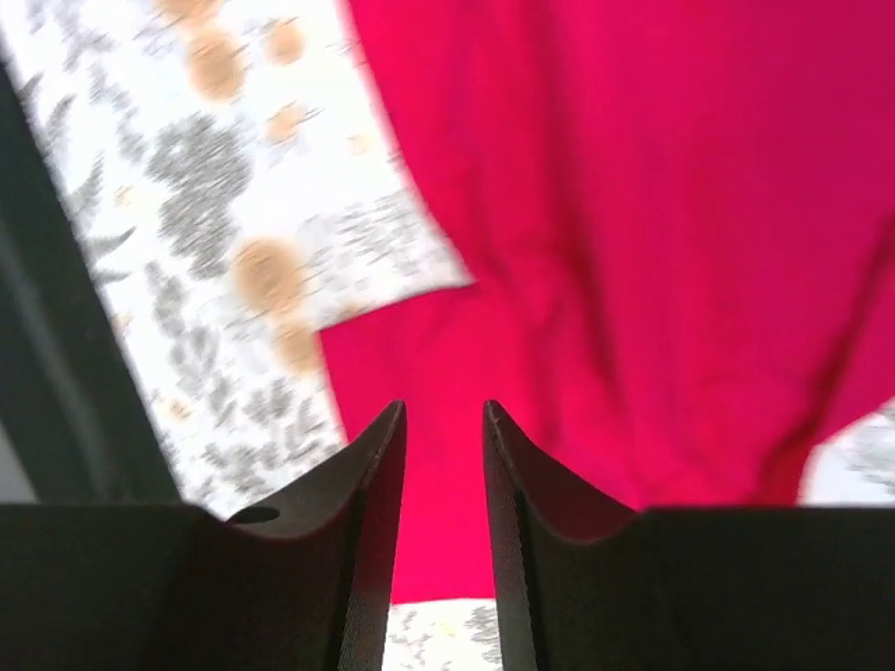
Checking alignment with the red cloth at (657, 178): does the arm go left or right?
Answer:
Confirmed: right.
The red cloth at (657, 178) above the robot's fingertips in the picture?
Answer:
Yes.
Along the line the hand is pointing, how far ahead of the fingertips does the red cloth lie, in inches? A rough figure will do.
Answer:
Around 5in to go.
